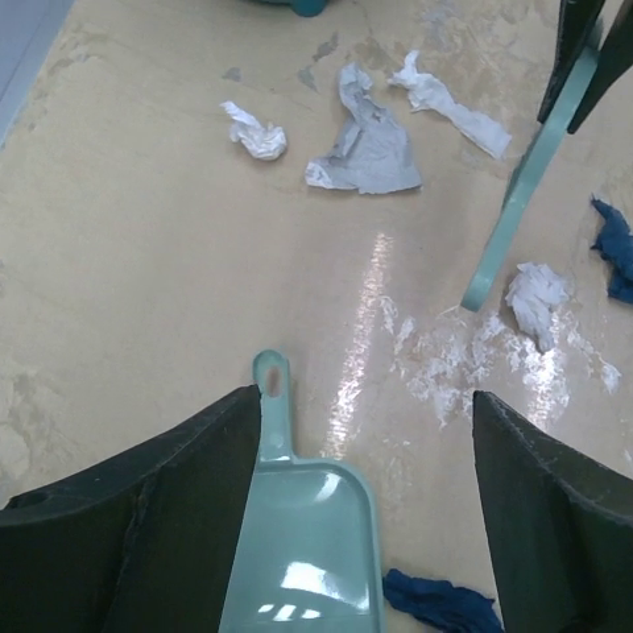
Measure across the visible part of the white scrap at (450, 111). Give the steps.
Actual span: about 12.4 cm
Opposite edges: (402, 69), (502, 157)
Span in the image = sqrt((502 - 402)^2 + (157 - 69)^2) = 133 px
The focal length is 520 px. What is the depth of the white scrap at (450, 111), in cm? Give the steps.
Depth = focal length * actual span / span in the image = 520 * 12.4 / 133 = 48.5 cm
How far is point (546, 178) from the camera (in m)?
0.467
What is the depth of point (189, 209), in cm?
44.5
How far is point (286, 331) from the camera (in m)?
0.417
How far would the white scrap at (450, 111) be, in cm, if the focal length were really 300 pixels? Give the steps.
Depth = focal length * actual span / span in the image = 300 * 12.4 / 133 = 28.0 cm
